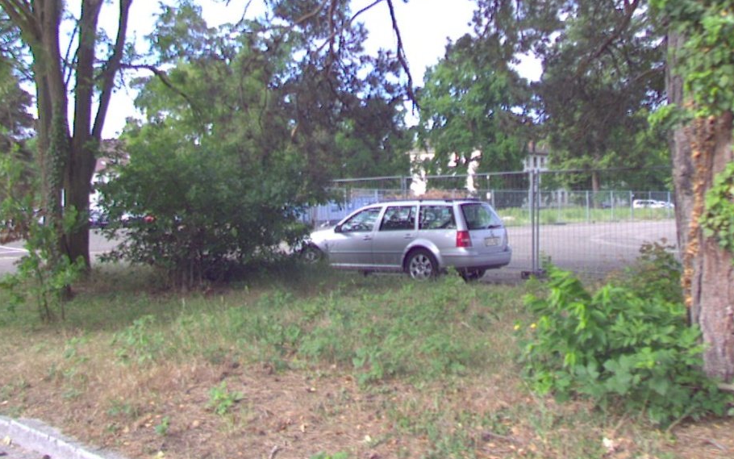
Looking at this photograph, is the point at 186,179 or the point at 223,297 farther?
the point at 223,297

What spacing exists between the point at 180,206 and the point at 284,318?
3387 mm

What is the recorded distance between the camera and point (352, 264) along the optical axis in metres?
14.5

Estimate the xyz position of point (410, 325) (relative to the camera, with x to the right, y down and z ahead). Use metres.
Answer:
(0.43, 0.95, 8.26)

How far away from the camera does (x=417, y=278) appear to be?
12.7 meters

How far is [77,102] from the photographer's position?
38.9ft

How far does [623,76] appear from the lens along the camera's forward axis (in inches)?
559

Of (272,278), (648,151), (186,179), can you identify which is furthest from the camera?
(648,151)

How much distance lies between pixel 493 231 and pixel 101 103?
6.77 meters

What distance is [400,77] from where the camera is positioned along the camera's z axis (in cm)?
1158

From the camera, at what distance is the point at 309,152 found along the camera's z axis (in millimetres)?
11257

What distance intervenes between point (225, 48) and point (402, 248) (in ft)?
15.8

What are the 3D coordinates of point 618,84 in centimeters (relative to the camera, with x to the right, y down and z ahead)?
(439, -249, 1426)

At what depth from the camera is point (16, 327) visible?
8662 millimetres

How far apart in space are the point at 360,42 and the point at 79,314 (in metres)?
5.01

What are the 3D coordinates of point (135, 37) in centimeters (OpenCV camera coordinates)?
(-413, -334, 1410)

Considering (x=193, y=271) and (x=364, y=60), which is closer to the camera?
(x=364, y=60)

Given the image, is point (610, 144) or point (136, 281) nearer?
point (136, 281)

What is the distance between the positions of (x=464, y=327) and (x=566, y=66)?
27.4 ft

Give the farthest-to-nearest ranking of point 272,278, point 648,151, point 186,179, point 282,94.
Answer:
point 648,151
point 272,278
point 282,94
point 186,179

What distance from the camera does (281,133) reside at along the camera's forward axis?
11.4m

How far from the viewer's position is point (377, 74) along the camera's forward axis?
11475 mm

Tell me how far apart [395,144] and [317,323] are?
211 inches
